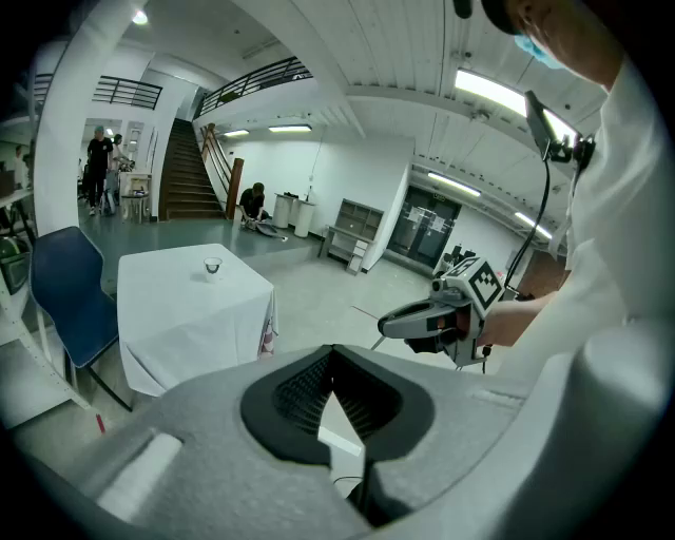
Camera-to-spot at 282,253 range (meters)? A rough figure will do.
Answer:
2.3 meters
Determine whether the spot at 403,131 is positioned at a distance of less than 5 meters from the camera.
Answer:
yes
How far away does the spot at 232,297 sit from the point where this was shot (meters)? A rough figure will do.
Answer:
0.6 meters
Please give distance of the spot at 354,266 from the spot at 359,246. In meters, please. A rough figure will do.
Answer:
0.4 meters
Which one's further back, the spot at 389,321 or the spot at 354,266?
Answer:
the spot at 354,266
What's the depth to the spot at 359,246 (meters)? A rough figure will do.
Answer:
2.9 meters
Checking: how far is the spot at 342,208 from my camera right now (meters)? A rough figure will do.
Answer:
3.2 meters
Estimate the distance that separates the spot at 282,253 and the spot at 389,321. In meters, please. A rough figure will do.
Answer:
2.3 meters
